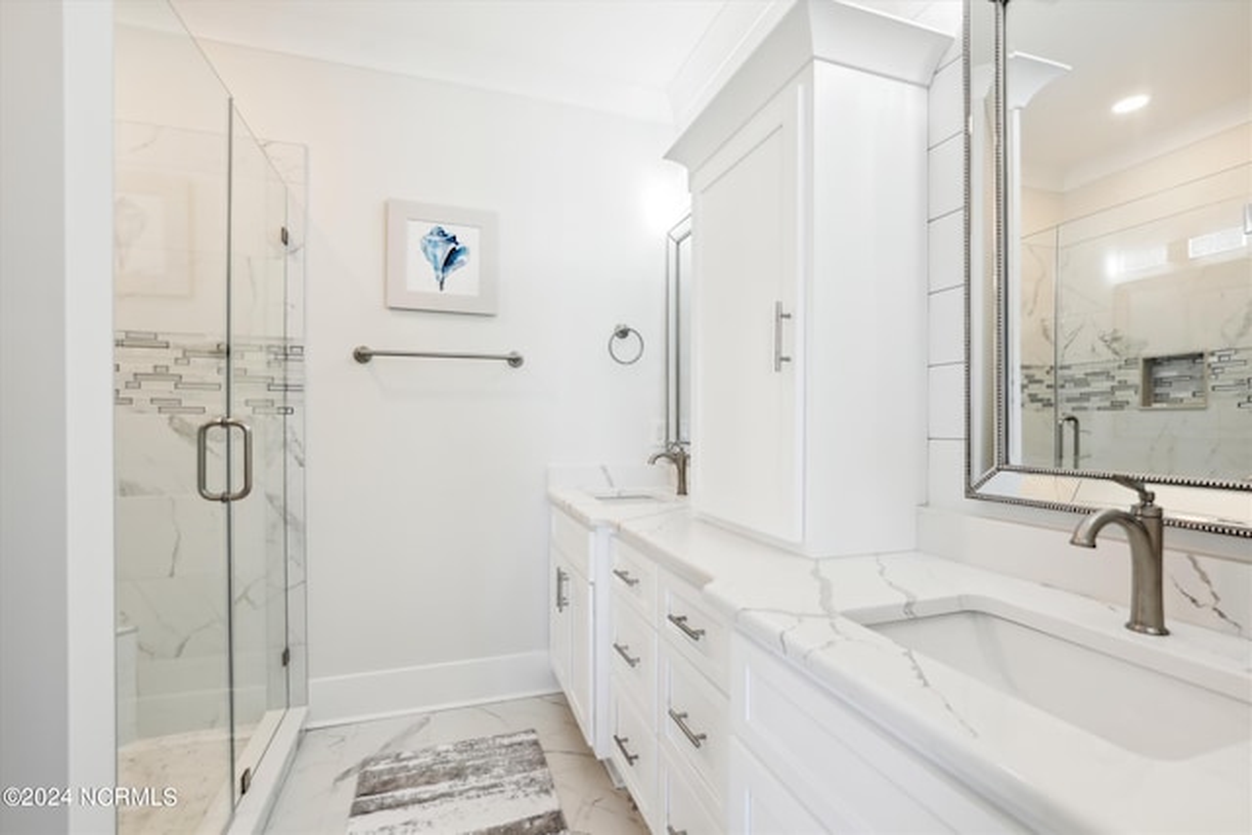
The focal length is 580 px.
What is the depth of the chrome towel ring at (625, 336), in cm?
249.6
